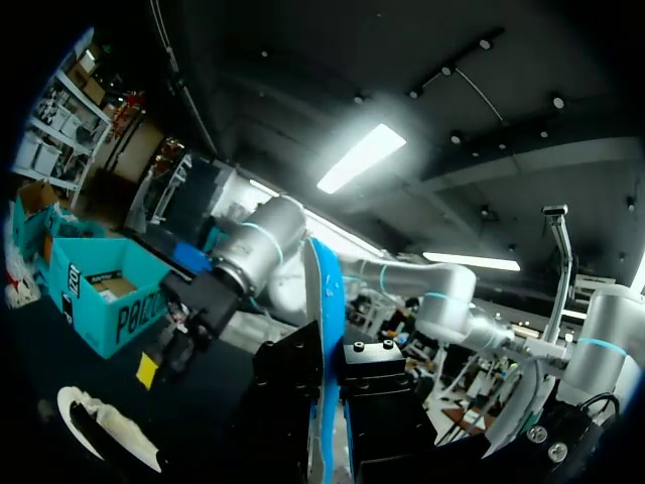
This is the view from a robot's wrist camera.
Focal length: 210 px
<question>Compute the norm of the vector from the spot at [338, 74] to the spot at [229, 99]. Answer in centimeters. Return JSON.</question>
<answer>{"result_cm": 173.2}</answer>
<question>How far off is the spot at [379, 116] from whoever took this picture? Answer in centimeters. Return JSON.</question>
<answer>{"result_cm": 180.2}</answer>
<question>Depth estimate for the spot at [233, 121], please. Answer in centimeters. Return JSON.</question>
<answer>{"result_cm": 271.7}</answer>
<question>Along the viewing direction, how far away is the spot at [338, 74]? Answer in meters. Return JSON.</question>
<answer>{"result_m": 1.483}</answer>
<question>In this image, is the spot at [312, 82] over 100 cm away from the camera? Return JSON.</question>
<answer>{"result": true}</answer>
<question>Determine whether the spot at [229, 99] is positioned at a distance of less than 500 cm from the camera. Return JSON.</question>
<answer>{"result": true}</answer>
